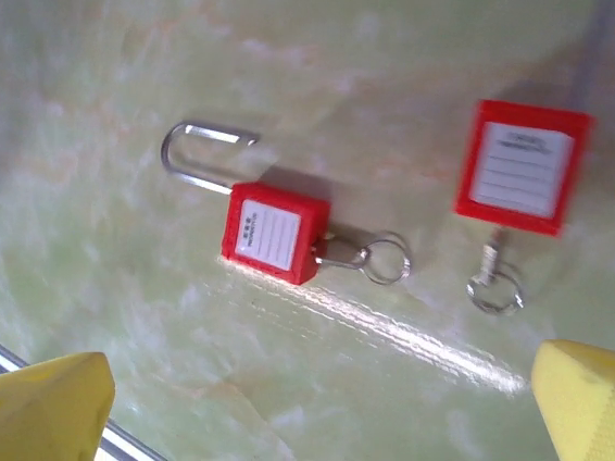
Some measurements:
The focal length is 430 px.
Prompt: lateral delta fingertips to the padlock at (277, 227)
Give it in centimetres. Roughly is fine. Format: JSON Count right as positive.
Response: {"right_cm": -2}

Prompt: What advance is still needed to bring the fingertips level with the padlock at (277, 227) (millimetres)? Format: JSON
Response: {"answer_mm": 105}

